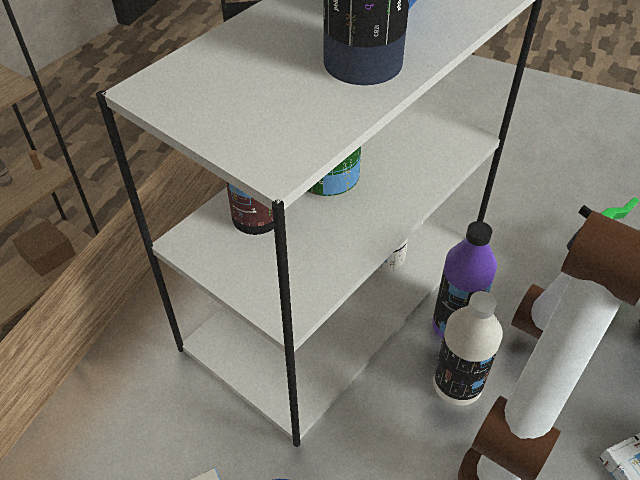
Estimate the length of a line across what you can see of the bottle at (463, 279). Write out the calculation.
Actual size ~ 6.3 cm
Opposite edges: (442, 275), (490, 286)
Apparent size = sqrt((490 - 442)**2 + (286 - 275)**2) = 49 px
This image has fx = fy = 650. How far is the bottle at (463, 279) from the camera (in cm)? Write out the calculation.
Distance from the camera = focal length * actual size / apparent size = 650 * 6.3 / 49 = 83.6 cm
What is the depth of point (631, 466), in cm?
78.9
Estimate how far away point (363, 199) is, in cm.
80.9
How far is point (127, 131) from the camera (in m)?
2.505
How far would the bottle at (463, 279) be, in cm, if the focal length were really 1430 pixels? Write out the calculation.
Distance from the camera = focal length * actual size / apparent size = 1430 * 6.3 / 49 = 183.9 cm
